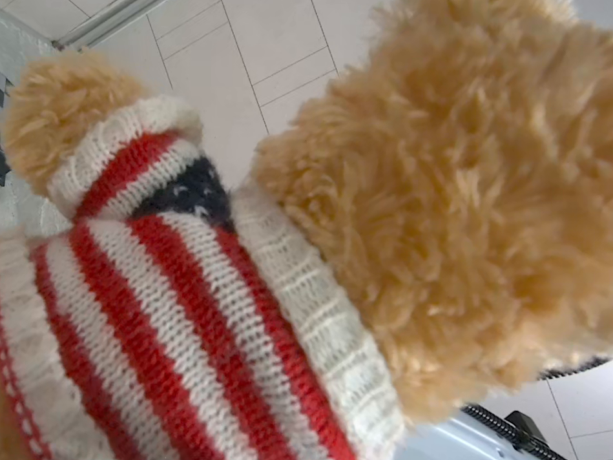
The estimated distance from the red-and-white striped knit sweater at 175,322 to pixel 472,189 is 2.6 inches.
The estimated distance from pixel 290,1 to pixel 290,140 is 28.8 inches.
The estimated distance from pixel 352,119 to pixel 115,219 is 2.5 inches.
